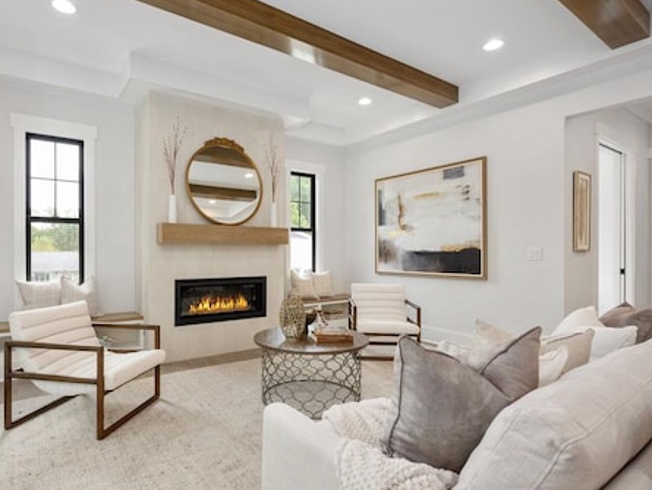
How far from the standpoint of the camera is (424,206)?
17.0 ft

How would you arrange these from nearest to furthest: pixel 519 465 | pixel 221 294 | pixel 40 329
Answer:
1. pixel 519 465
2. pixel 40 329
3. pixel 221 294

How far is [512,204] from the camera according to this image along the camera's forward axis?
4.40 m

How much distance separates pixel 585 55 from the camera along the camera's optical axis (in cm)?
359

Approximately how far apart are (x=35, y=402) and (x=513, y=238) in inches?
177

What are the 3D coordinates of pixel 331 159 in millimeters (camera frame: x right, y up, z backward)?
(59, 1292, -6256)

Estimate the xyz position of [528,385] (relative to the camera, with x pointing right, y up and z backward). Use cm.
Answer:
(56, -39, -120)

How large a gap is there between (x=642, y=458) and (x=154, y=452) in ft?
7.08

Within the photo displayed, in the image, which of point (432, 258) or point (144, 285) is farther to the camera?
point (432, 258)

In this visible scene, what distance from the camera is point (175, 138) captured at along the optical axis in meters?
4.07

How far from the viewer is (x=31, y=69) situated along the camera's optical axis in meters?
3.50

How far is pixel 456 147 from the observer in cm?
489

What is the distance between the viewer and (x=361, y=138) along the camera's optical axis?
578 centimetres

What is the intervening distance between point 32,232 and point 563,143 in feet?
16.7

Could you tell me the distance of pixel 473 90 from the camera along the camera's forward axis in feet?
14.5

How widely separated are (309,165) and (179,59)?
8.55 ft

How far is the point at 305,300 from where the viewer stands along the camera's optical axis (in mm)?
5263

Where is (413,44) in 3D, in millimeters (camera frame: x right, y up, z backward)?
(724, 1692, -3587)

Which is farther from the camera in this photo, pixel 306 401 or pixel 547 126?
pixel 547 126

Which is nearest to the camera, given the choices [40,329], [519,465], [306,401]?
[519,465]

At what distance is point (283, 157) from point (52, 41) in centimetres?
253

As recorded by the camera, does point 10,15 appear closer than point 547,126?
Yes

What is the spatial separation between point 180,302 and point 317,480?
3.29m
